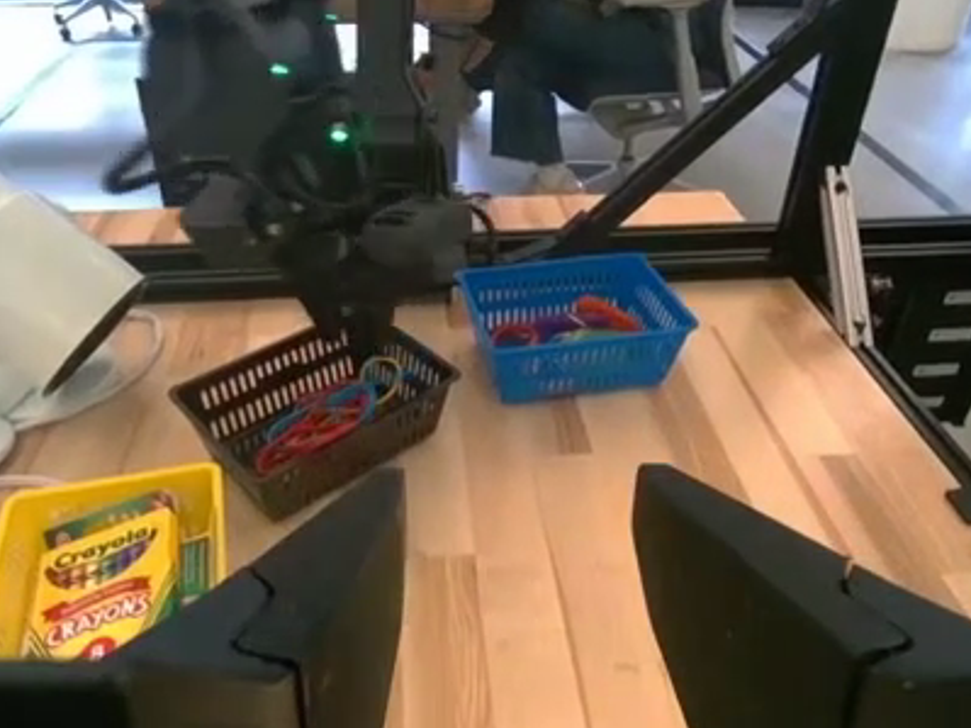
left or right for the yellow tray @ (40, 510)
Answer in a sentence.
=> To line up with the yellow tray, the gripper must shift left.
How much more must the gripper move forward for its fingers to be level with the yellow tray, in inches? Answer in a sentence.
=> Ignoring sideways offset, the yellow tray is ahead of the fingertips along the gripper's pointing direction by 10.9 inches.
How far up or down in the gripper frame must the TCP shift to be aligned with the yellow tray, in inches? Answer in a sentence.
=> According to the wrist camera, the yellow tray sits relative to the claw's center line at 6.5 inches down.
